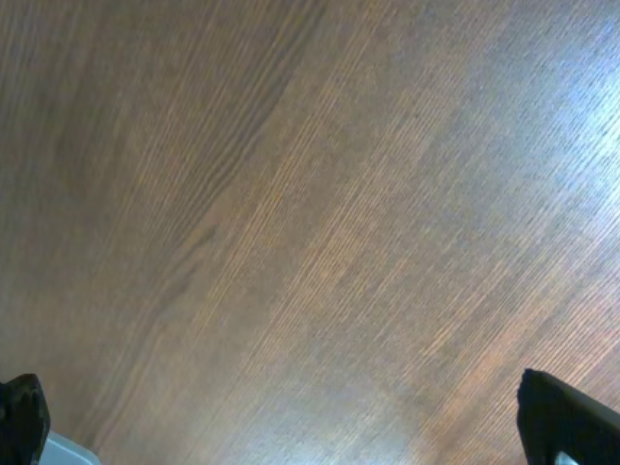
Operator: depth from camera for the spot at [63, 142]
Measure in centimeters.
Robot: 33.2 cm
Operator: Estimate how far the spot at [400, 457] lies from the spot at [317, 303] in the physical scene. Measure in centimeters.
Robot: 15.3 cm
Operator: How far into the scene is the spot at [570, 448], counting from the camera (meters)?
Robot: 0.079 m
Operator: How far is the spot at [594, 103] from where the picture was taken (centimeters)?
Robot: 29.5 cm
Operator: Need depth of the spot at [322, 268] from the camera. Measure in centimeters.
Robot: 34.6 cm
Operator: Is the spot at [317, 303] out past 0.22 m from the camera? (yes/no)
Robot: Yes
